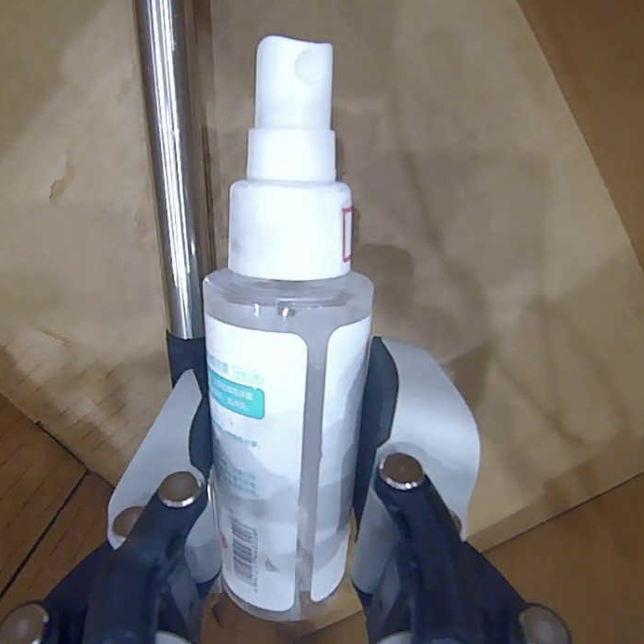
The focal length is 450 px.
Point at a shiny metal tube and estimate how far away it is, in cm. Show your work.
Position in the image: (174, 140)
Edge pixels: (148, 144), (207, 138)
Size in pixels = sqrt((207 - 148)^2 + (144 - 138)^2) = 59 px
Real size: about 1.8 cm
Depth = focal length * real size / size in pixels = 450 * 1.8 / 59 = 13.7 cm
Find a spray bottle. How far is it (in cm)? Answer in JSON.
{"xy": [285, 300], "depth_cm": 8.8}
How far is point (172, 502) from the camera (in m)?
0.080
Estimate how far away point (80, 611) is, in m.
0.072
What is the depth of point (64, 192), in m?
0.147
